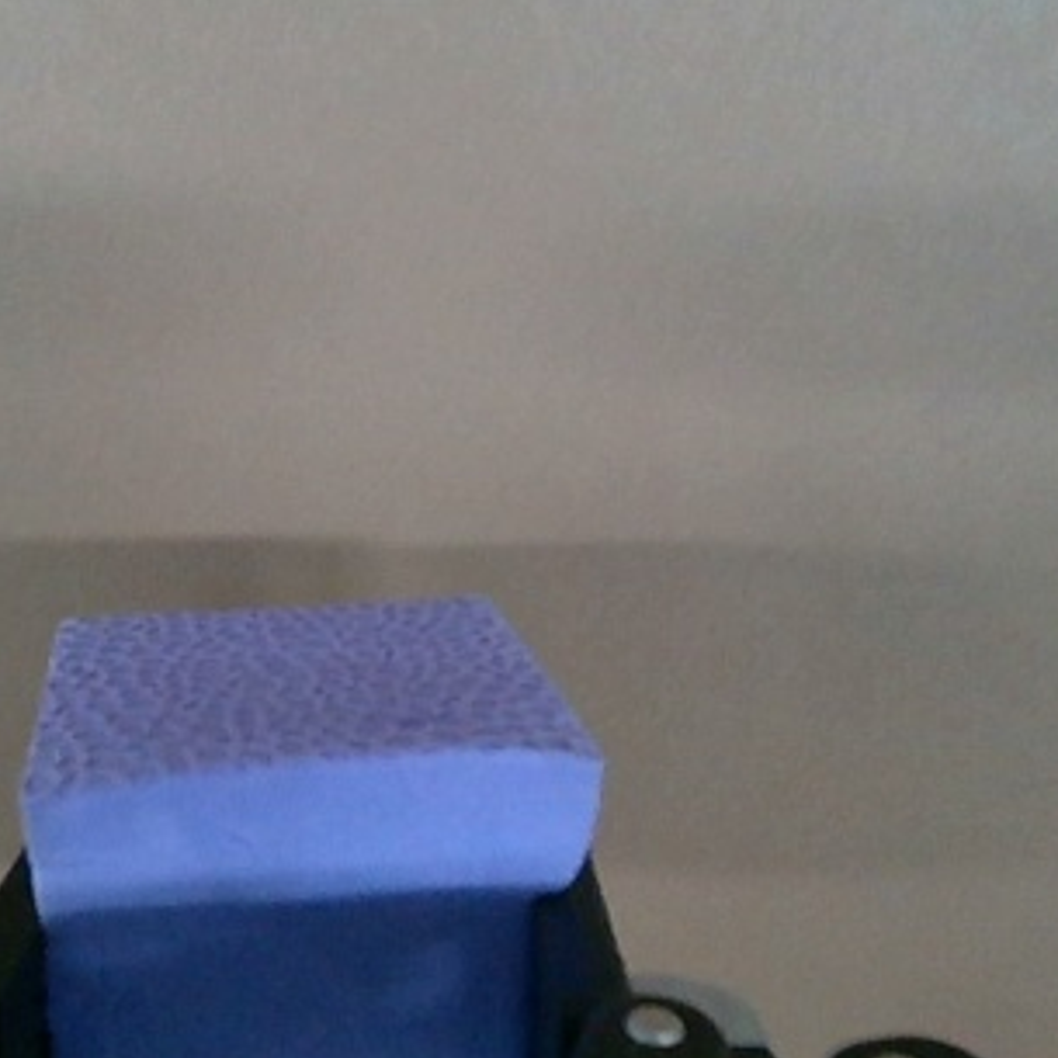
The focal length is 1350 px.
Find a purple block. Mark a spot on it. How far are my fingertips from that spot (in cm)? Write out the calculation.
Where the fingertips would meet: pixel (308, 946), depth ~ 16.4 cm
Purple block: pixel (300, 813), depth ~ 12.4 cm
Forward = object depth - fingertip depth = 12.4 - 16.4 = -4.0 cm
Right of the fingertips ~ 0.2 cm
Down from the fingertips ~ -2.8 cm
Straight-line distance = sqrt(forward**2 + right**2 + down**2) = sqrt((-4.0)**2 + 0.2**2 + (-2.8)**2) = 4.9 cm
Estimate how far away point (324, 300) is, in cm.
22.7
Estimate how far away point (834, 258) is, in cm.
22.6
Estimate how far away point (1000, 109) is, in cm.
21.9
